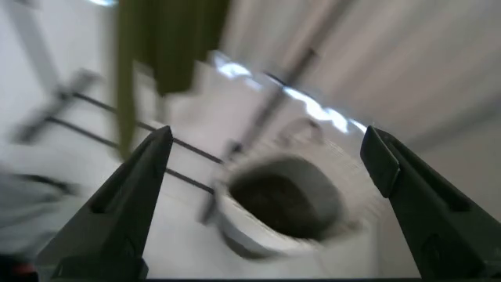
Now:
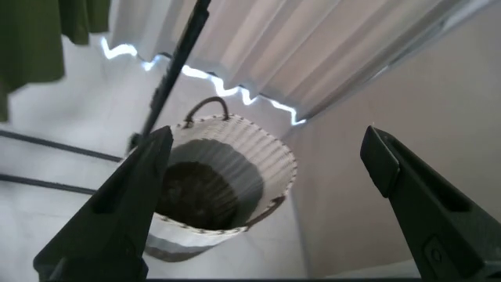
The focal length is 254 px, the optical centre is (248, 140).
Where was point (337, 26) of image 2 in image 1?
[452, 58]
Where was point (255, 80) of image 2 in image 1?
[349, 107]
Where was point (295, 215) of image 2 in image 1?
[374, 250]
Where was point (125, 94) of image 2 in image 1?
[233, 108]
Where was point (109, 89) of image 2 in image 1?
[222, 103]
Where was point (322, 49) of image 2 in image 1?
[431, 82]
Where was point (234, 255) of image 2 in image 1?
[303, 271]
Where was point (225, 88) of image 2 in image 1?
[321, 111]
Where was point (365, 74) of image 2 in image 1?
[485, 111]
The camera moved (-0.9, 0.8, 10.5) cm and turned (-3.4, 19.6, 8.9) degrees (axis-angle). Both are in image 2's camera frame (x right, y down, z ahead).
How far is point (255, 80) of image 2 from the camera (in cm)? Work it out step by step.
Match in image 1: (349, 107)
Lens distortion: small
Without the rotation = (349, 107) rotated by (3.4, -19.6, -8.9) degrees = (251, 86)
Disparity in y = 86 − 80 = 6 px, too small to triangulate
Estimated depth ≈ 150.4 cm
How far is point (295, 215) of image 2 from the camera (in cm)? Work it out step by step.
Match in image 1: (374, 250)
Lens distortion: small
Without the rotation = (374, 250) rotated by (3.4, -19.6, -8.9) degrees = (289, 210)
Disparity in x = 289 − 295 = -6 px, too small to triangulate
Estimated depth ≈ 129.3 cm
